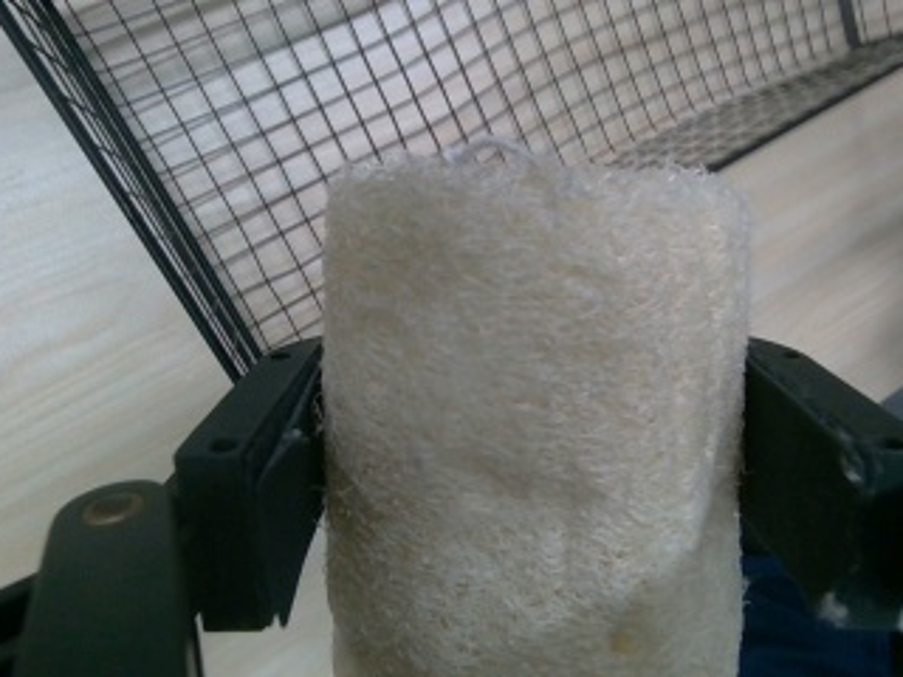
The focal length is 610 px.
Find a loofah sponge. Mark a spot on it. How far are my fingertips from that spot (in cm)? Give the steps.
Where the fingertips would meet: at (521, 379), depth ~ 11.4 cm
Loofah sponge: at (534, 424), depth ~ 7.3 cm
Forward = object depth - fingertip depth = 7.3 - 11.4 = -4.1 cm
Right of the fingertips ~ -0.2 cm
Down from the fingertips ~ 0.3 cm
Total distance = sqrt(forward**2 + right**2 + down**2) = sqrt((-4.1)**2 + (-0.2)**2 + 0.3**2) = 4.1 cm
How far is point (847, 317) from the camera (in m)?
0.371
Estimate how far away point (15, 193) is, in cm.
21.4
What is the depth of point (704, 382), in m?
0.076
